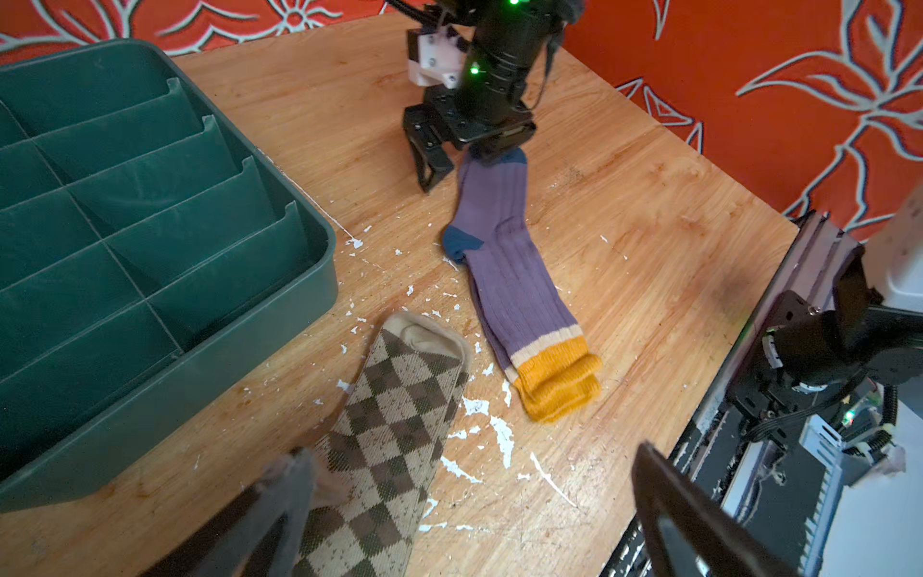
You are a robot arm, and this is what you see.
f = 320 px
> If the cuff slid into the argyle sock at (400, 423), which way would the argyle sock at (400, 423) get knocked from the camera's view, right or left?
left
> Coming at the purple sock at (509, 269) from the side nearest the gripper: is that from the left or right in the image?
left
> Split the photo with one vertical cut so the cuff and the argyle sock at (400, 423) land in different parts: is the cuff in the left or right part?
right
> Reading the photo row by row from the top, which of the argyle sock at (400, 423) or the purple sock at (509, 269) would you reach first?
the purple sock
